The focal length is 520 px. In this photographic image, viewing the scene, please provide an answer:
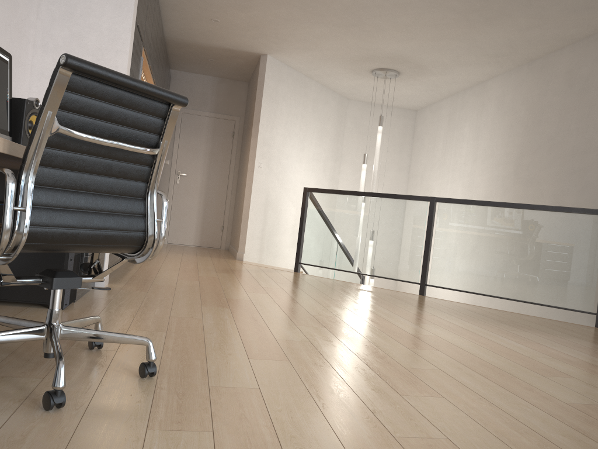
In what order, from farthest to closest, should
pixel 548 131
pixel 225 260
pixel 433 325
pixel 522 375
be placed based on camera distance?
1. pixel 225 260
2. pixel 548 131
3. pixel 433 325
4. pixel 522 375

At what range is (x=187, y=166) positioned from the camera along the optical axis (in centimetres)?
812

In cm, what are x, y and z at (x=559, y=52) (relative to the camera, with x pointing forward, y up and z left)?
(541, 179, -272)

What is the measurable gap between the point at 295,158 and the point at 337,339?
196 inches

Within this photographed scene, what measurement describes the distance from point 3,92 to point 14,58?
71 cm

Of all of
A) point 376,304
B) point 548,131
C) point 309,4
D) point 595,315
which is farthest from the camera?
point 548,131

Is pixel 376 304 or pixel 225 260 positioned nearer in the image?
pixel 376 304

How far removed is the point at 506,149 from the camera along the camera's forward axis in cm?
616

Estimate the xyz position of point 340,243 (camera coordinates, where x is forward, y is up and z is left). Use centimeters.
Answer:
(579, -21, -46)

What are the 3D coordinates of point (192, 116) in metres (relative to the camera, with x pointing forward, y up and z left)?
(8.11, 1.70, 1.67)

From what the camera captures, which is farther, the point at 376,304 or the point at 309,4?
the point at 309,4

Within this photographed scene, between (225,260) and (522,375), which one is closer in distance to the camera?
(522,375)

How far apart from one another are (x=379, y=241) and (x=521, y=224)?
56.0 inches

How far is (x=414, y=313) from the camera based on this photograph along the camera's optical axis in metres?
3.99

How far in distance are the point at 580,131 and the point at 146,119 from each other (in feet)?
15.1

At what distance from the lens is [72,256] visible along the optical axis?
8.97ft

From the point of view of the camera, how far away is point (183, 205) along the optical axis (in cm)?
813

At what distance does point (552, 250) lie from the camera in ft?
15.2

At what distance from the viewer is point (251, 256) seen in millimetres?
6888

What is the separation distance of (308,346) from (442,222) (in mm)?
3035

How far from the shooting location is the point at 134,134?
5.61 ft

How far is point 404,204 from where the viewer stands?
5408 millimetres

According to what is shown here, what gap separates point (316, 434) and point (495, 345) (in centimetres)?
196
